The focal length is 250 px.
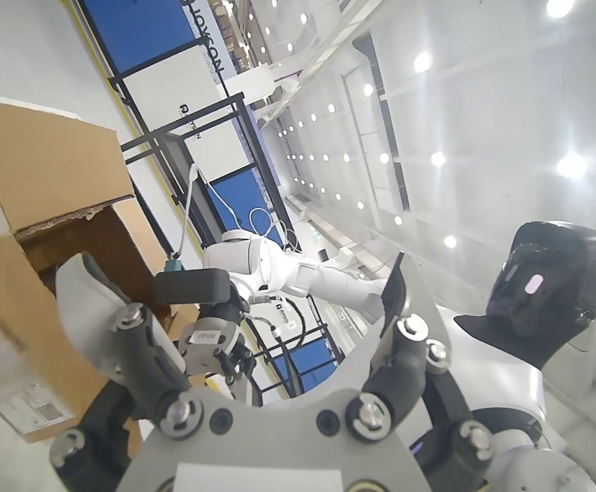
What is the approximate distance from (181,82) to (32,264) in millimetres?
2982

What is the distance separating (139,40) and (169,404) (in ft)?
11.784

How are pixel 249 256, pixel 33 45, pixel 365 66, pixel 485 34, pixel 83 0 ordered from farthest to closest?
pixel 365 66 → pixel 485 34 → pixel 83 0 → pixel 33 45 → pixel 249 256

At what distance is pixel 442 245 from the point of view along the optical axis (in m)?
5.253

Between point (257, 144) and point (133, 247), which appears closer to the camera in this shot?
point (133, 247)

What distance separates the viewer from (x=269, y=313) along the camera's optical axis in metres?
3.590

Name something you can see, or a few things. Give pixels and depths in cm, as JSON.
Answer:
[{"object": "box", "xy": [50, 182], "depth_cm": 25.4}]

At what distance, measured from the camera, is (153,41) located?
240.6cm

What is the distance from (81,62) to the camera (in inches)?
77.14

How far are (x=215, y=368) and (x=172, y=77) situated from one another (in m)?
3.250

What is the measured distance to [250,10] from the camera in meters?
5.704

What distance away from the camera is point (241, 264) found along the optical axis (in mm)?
374

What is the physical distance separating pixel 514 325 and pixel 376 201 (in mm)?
5991

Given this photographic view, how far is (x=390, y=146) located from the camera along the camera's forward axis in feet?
17.466

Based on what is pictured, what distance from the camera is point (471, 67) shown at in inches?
143.17

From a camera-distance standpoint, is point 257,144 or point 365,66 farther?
point 365,66

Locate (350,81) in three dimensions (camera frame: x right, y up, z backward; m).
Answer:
(1.087, 3.393, -5.159)

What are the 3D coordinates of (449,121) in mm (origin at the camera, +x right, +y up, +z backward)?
(2514, 2065, -4254)
